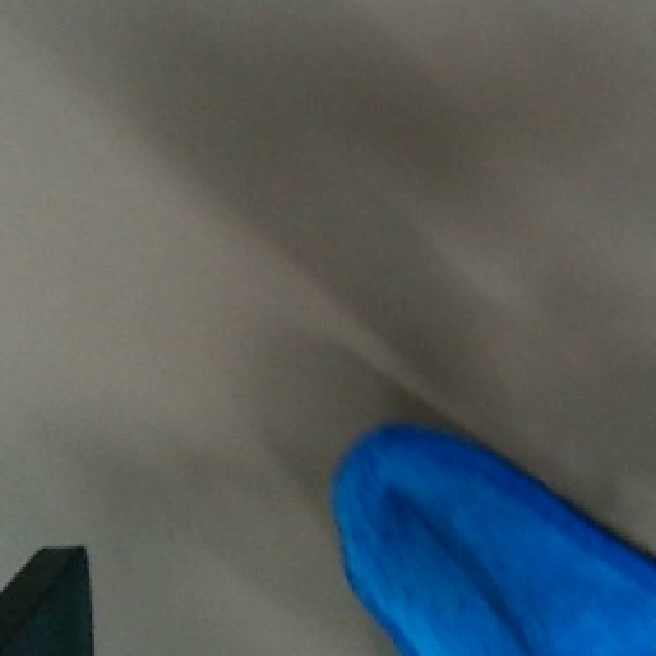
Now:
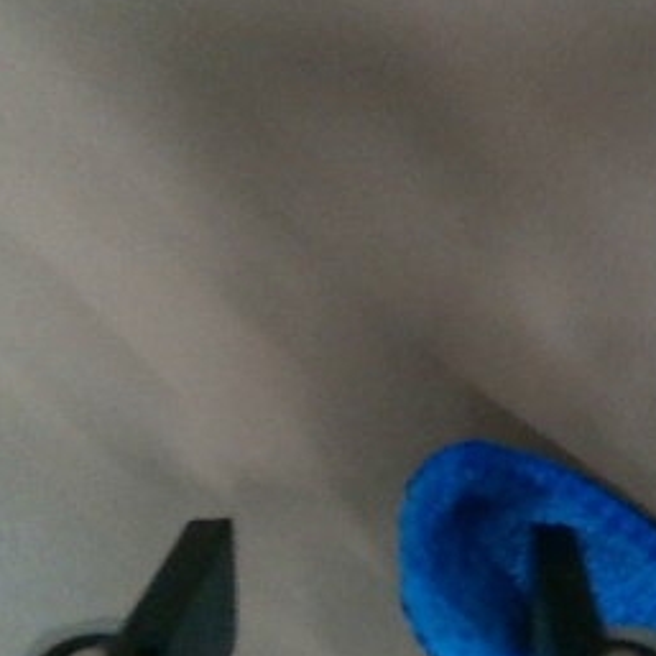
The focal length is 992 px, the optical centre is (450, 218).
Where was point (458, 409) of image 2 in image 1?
[358, 400]
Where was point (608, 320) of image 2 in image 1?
[477, 314]
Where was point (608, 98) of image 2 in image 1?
[460, 127]
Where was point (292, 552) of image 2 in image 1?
[226, 538]
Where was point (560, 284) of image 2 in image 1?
[434, 286]
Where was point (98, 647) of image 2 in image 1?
on the gripper
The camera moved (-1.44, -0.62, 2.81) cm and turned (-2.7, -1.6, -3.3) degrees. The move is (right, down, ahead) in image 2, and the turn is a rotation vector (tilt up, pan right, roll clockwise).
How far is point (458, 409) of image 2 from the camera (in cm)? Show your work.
In image 1: (358, 400)
Lens distortion: small
Corrected for the turn = (358, 400) rotated by (2.7, 1.6, 3.3) degrees = (378, 347)
Shift in x = 378 - 458 = -80 px
Pixels from centre = 378 - 450 = -72 px
Depth = (focal length × move right - pixels from centre × move ahead) / shift = (992 × (-1.44) - (-72) × 2.81) / (-80) = (-1428.48 - (-202.32)) / (-80) = -1226.16 / (-80) = 15.3 cm
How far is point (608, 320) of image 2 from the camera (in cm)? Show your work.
In image 1: (477, 314)
Lens distortion: small
Corrected for the turn = (477, 314) rotated by (2.7, 1.6, 3.3) degrees = (500, 269)
Shift in x = 500 - 608 = -108 px
Pixels from centre = 500 - 450 = 50 px
Depth = (focal length × move right - pixels from centre × move ahead) / shift = (992 × (-1.44) - 50 × 2.81) / (-108) = (-1428.48 - 140.5) / (-108) = -1568.98 / (-108) = 14.5 cm
